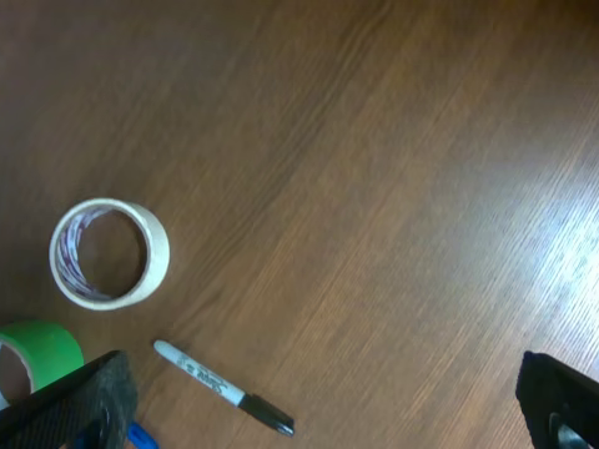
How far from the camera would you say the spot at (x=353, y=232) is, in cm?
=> About 33 centimeters.
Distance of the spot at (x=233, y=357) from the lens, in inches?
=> About 14 inches.
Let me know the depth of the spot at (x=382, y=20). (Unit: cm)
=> About 34 centimeters.
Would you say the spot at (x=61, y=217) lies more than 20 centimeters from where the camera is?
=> Yes.
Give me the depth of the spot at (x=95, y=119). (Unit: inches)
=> About 15 inches.
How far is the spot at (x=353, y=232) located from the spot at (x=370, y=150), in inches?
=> About 3 inches.
